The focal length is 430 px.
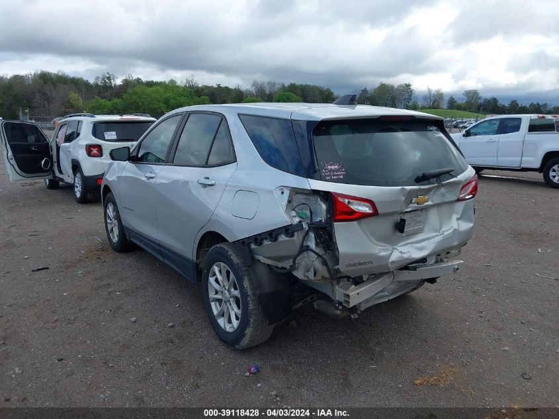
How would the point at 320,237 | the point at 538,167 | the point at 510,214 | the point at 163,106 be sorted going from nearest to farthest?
the point at 320,237 < the point at 510,214 < the point at 538,167 < the point at 163,106

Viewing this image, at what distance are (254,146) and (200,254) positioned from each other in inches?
44.0

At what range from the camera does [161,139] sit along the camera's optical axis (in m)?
4.38

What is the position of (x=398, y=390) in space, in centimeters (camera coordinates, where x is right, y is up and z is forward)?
(81, -123, 291)

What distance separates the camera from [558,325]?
3.75 m

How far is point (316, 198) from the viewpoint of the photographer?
8.88ft

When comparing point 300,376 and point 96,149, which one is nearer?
point 300,376

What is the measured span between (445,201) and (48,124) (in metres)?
65.0

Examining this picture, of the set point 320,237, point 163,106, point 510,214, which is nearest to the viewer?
point 320,237

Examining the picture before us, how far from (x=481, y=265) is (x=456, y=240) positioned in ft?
7.52

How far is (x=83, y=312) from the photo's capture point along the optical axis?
398cm

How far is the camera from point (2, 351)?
3320 millimetres

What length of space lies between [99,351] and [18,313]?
1.20 m

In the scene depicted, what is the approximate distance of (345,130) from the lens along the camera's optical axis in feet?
9.73

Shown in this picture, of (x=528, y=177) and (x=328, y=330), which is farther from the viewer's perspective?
(x=528, y=177)

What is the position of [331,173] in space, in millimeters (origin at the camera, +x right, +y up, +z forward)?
(329, 228, 2715)

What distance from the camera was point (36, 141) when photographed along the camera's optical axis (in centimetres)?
960

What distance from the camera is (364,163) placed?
2.84m

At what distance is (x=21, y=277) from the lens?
4836 mm

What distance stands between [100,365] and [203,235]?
123cm

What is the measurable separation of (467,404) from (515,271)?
2.78m

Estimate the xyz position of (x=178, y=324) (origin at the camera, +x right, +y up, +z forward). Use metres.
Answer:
(-0.89, -1.01, 3.78)
